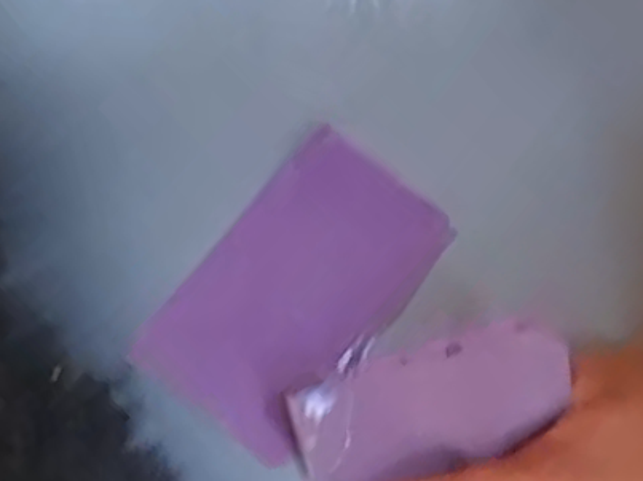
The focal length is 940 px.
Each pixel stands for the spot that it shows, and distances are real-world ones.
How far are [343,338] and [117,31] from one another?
0.18 metres

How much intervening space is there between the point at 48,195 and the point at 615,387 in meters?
0.26

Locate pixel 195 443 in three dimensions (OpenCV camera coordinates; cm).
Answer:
(-5.2, 8.5, 39.2)

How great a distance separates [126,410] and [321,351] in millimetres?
86

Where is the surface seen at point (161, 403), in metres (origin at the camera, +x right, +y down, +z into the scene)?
(-0.067, 0.069, 0.396)

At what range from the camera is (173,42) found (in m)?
0.45

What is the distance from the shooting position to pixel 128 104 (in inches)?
17.34

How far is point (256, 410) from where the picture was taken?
0.40 meters

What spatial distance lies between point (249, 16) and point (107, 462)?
0.22 meters

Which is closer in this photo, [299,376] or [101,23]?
[299,376]

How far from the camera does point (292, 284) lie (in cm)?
41.6

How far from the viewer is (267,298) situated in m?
0.41

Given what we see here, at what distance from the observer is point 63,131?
1.428 ft

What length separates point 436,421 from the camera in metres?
0.39

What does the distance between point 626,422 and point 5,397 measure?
255mm

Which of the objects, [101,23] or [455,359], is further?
[101,23]

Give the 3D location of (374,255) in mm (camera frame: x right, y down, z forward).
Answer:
(24, 7, 424)

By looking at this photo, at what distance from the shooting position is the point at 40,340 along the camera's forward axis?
0.40 m

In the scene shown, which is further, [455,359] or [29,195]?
[29,195]

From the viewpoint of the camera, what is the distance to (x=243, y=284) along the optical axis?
0.41 m

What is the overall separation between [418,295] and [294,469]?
0.311ft
